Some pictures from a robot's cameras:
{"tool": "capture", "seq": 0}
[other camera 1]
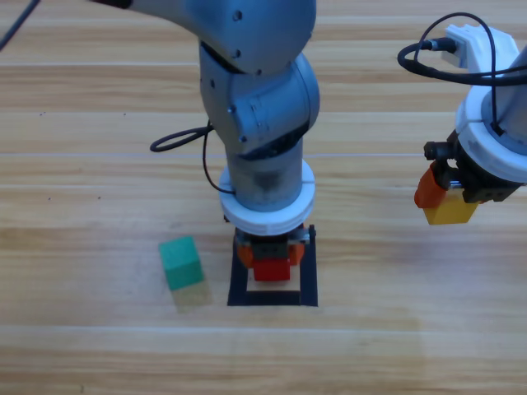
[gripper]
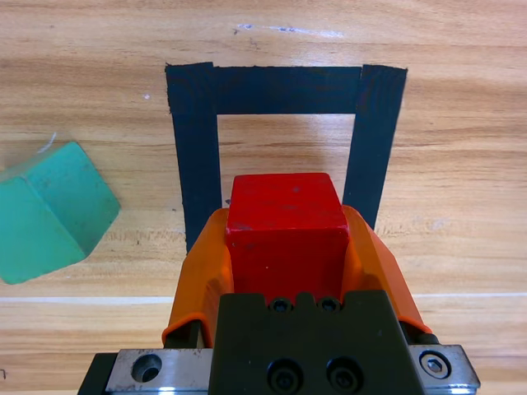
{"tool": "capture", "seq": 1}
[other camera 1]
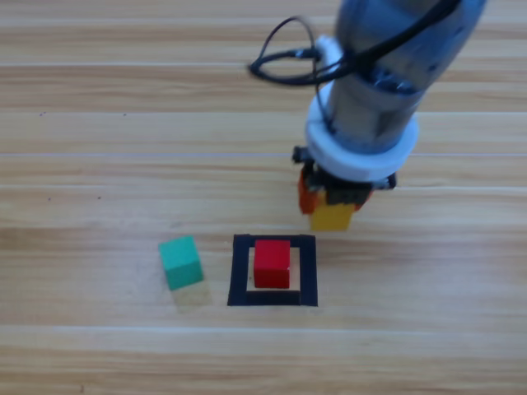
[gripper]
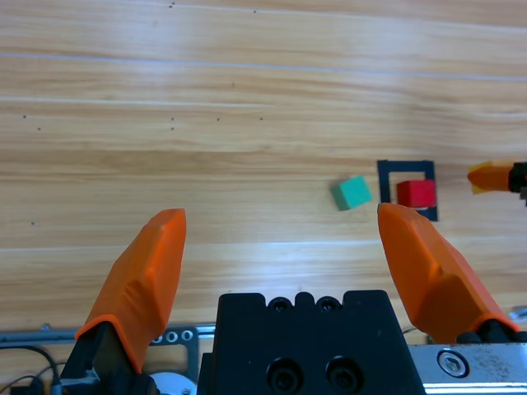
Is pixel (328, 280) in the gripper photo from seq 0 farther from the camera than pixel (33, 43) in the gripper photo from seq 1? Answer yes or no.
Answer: No.
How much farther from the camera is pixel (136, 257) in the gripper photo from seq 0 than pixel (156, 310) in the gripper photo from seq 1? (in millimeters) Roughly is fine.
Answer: 82 mm.
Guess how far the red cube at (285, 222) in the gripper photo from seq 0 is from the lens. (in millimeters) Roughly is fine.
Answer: 108 mm.
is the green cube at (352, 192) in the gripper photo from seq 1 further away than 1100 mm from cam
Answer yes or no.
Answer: No.
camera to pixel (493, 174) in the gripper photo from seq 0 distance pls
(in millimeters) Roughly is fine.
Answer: 162 mm.
